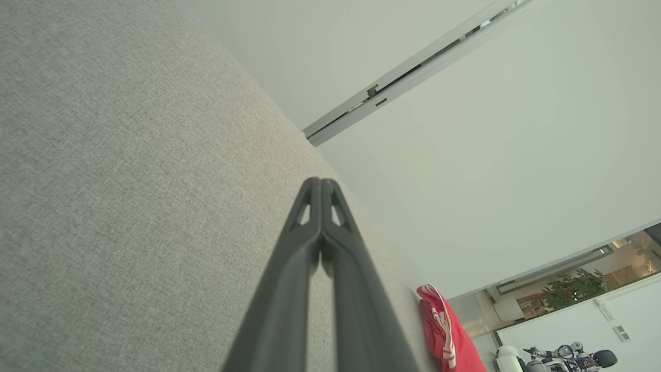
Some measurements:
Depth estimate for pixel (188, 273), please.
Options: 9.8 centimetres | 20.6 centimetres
20.6 centimetres

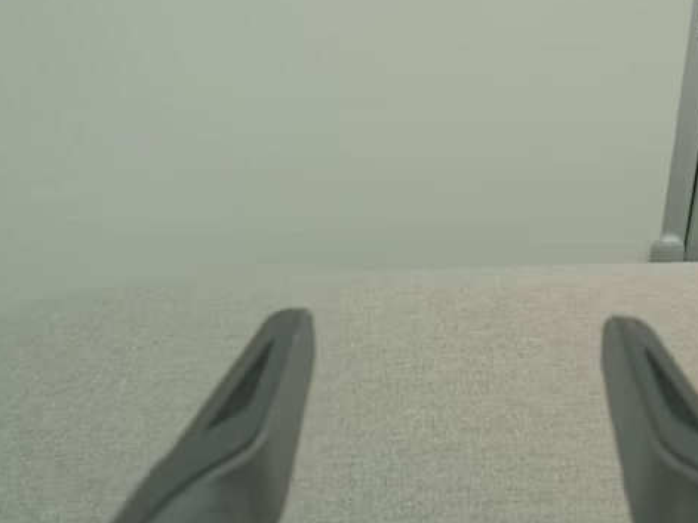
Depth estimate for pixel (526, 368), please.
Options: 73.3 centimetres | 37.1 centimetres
37.1 centimetres

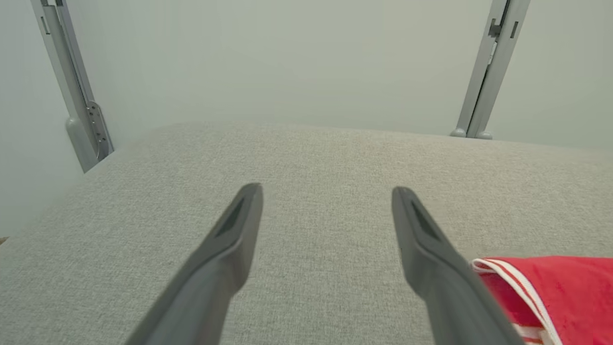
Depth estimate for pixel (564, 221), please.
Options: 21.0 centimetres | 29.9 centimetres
29.9 centimetres

